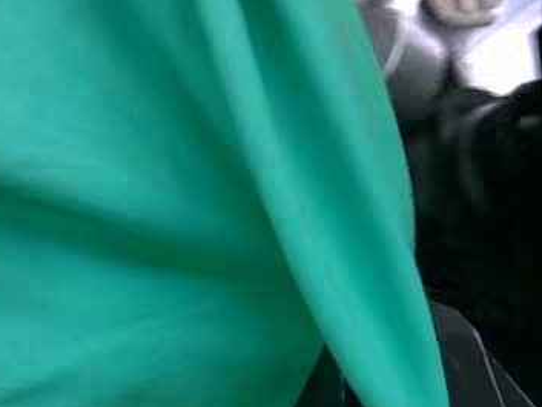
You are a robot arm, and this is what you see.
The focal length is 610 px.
which of the spot at (364,220) and the spot at (54,76) does the camera see from farther away
Return JSON.
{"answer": "spot at (54,76)"}
Depth to the spot at (57,95), please. [cm] Return JSON.
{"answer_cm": 8.8}
Who's closer to the camera, the spot at (79,258) or the spot at (337,223)? Return JSON.
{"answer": "spot at (337,223)"}
How far away from the viewer does the spot at (69,6) sit, in cm? Return JSON.
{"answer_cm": 8.9}
